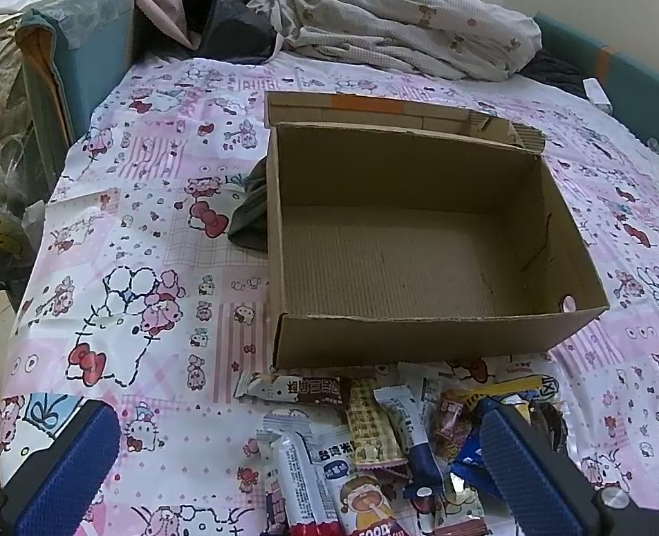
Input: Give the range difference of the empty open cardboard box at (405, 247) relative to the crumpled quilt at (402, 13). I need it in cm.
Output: About -55.1cm.
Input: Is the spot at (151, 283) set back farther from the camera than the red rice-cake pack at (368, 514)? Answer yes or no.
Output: Yes.
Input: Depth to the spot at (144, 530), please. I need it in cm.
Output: About 21.4cm.
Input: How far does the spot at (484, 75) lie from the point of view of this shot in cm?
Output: About 108.1cm.
